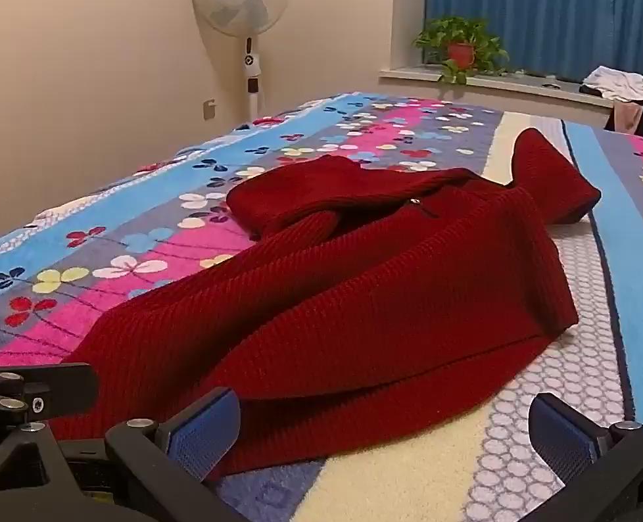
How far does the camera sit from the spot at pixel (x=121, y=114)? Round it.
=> Roughly 69 inches from the viewpoint.
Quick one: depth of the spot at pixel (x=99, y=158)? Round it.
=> About 67 inches from the camera.
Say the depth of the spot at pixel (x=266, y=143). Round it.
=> Approximately 41 inches.
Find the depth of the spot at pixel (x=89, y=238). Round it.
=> 24 inches from the camera.
